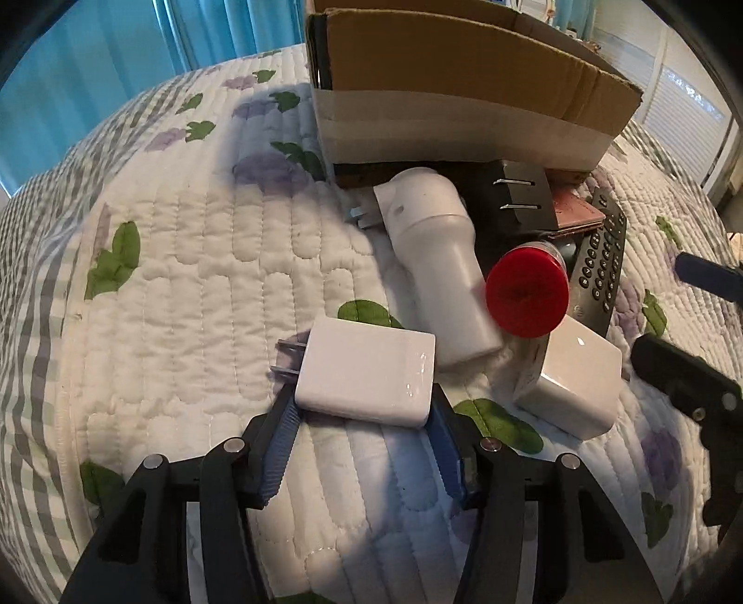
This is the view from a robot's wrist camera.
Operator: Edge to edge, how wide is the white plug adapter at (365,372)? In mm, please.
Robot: 49 millimetres
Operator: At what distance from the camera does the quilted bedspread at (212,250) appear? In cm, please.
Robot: 11.6 centimetres
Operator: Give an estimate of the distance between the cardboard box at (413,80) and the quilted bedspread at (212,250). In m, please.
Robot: 0.118 metres
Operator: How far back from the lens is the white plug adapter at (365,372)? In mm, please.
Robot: 103 millimetres
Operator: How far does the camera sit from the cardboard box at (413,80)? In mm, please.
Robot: 90 millimetres
